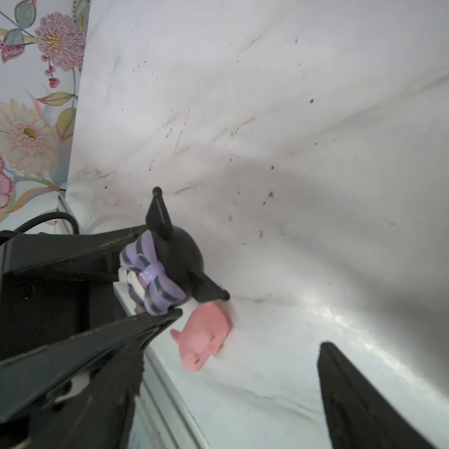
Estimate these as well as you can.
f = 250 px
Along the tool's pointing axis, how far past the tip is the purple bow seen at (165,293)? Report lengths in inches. 0.5 inches ahead.
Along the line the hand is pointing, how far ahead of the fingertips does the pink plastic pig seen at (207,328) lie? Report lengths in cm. Something like 5.9 centimetres.
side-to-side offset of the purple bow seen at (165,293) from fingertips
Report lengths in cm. Just about 2.3 centimetres to the left.
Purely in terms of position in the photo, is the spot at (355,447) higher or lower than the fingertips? In the photo, the spot at (355,447) appears lower than the fingertips.
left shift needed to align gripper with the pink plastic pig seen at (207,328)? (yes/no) Yes
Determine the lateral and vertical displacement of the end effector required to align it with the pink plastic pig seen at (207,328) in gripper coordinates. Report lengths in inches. Move the gripper 0.5 inches to the left and 2.2 inches down.
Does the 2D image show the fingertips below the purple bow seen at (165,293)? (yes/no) Yes.
